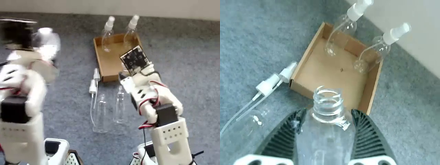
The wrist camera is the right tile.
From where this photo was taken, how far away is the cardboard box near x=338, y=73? 34.1 cm.
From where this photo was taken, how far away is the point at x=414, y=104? 38.0 cm.
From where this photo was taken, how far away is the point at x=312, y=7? 38.5 cm.
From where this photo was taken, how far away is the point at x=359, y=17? 25.6 cm.
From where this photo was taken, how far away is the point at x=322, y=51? 34.8 cm.
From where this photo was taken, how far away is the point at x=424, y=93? 40.4 cm.
